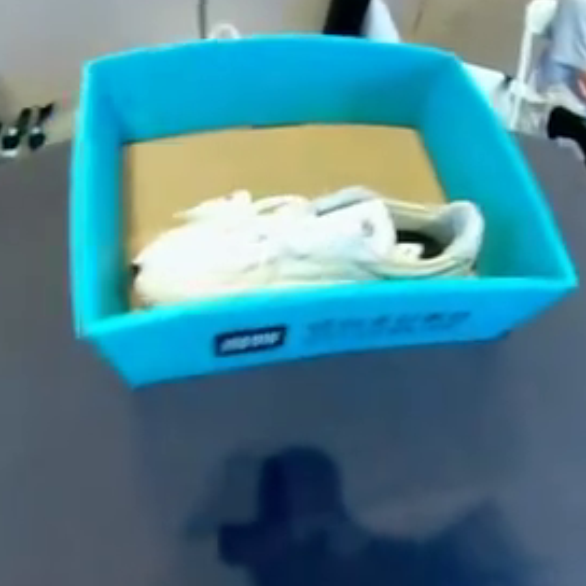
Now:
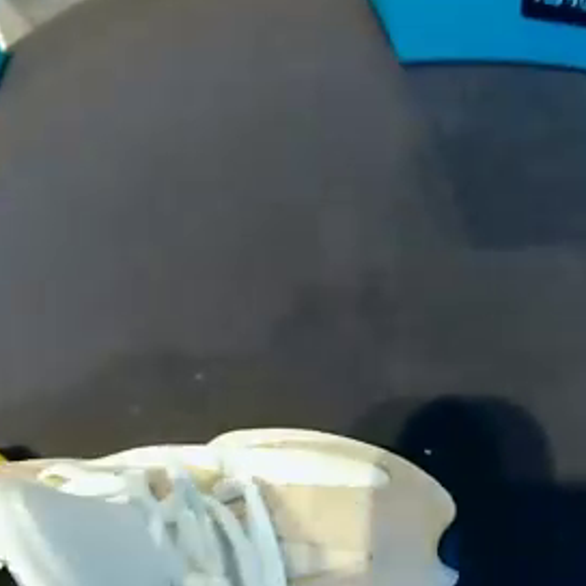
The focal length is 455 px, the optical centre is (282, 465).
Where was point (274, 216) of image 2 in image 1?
[62, 514]
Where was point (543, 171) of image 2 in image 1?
[224, 471]
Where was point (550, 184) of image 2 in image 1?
[227, 481]
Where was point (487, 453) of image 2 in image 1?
out of view
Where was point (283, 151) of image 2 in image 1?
[63, 462]
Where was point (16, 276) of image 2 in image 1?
out of view
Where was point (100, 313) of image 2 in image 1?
out of view
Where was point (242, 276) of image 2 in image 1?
[49, 553]
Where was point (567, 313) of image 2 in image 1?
[228, 570]
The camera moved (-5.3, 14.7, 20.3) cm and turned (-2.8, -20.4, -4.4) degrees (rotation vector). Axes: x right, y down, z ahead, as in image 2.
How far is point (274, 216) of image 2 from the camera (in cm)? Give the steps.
Match in image 1: (62, 514)
Lens distortion: too large to triangulate
Depth by eye ≈ 21.6 cm
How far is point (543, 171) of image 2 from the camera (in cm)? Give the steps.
Match in image 1: (224, 471)
Lens distortion: too large to triangulate
Depth by eye ≈ 17.7 cm
